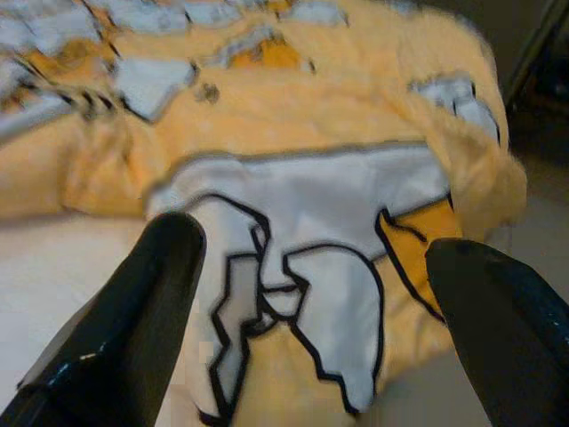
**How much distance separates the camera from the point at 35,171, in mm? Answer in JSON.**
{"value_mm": 224}

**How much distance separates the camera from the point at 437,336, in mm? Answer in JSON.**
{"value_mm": 288}

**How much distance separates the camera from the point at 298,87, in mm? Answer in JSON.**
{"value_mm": 320}

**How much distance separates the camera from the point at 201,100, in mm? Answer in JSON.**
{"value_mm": 295}

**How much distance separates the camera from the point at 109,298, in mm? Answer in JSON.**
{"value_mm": 63}

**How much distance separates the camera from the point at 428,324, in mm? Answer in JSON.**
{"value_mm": 285}

